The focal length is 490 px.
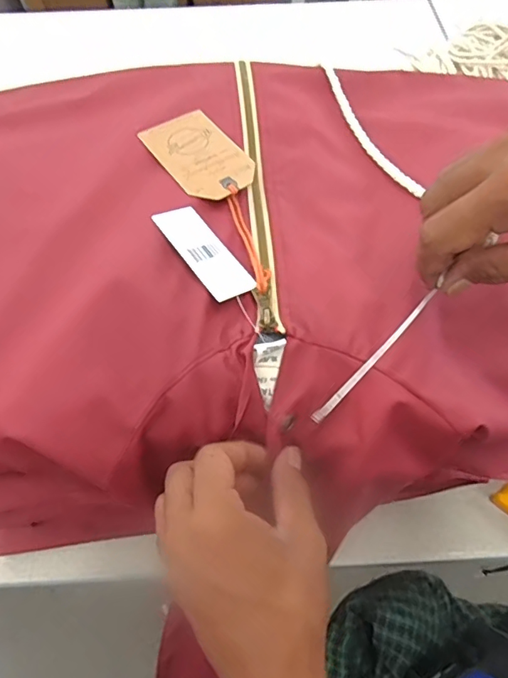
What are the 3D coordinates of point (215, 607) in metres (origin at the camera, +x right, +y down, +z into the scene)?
(-0.018, 0.127, 0.235)

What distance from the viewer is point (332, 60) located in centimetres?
105.2

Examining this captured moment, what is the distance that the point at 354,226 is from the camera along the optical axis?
0.362 m

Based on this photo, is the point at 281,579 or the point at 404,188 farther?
the point at 404,188

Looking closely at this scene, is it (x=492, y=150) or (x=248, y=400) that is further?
(x=248, y=400)

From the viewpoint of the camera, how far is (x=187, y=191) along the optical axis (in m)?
0.360

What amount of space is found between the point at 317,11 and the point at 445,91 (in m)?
0.775

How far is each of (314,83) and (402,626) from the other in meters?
0.460

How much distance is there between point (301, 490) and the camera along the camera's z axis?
0.284 m

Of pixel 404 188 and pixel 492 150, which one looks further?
pixel 404 188

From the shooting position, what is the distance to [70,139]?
381 mm

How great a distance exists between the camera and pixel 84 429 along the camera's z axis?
0.283 meters

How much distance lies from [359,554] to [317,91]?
466 mm

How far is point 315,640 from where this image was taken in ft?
0.754

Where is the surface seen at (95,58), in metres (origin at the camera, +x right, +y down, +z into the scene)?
(-0.326, -0.578, 1.019)

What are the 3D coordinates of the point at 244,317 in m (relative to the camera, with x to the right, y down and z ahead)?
(-0.006, -0.013, 0.310)

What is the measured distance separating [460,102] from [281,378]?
32.6 cm

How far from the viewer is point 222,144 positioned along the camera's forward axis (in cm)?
38.7

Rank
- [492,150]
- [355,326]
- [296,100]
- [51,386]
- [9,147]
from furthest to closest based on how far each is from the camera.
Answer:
1. [296,100]
2. [9,147]
3. [355,326]
4. [51,386]
5. [492,150]

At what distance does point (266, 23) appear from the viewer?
1.065 meters

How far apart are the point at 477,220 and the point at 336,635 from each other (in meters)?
0.339

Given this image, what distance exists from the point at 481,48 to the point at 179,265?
3.123 feet

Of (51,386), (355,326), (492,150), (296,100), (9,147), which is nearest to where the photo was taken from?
(492,150)
